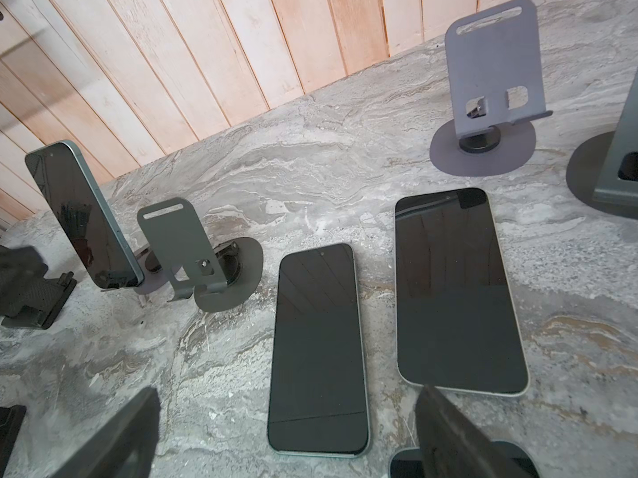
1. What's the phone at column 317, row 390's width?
about 0.070 metres
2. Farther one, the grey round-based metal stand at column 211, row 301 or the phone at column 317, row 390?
the grey round-based metal stand
